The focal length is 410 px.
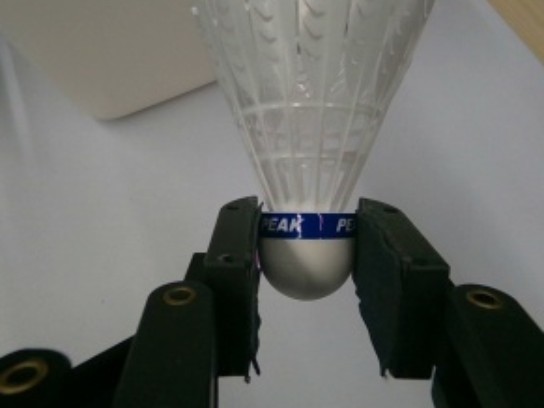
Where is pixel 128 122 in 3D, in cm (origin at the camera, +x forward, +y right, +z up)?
(31.5, -11.2, 6.4)

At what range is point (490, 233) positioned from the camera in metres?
0.27

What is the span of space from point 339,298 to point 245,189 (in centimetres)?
9.9

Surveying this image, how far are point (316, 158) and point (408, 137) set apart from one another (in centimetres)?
24.2

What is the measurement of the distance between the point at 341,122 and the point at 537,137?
0.937 ft

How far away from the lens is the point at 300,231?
88 mm

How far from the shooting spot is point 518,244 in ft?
0.89

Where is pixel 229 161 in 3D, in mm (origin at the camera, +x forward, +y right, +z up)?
(300, -32, 31)

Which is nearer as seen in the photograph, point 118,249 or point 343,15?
point 343,15

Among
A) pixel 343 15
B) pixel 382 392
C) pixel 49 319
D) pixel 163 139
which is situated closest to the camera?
pixel 343 15

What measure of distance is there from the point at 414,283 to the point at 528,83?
12.41 inches

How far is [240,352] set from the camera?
0.07 m

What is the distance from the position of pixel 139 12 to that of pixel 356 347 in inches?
9.26

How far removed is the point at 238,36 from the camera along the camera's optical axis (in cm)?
7.4

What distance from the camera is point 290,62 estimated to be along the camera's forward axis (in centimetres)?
7.3

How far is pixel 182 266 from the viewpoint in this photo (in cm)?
27.4

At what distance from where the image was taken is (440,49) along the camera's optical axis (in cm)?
32.6

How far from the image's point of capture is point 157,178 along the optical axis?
0.30 meters

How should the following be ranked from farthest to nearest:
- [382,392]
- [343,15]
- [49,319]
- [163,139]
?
[163,139]
[49,319]
[382,392]
[343,15]

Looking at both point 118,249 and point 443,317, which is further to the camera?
point 118,249

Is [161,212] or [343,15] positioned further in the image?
[161,212]

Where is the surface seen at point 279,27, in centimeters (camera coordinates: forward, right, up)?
(7.1, 0.1, 3.1)

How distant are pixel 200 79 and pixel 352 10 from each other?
25.2cm
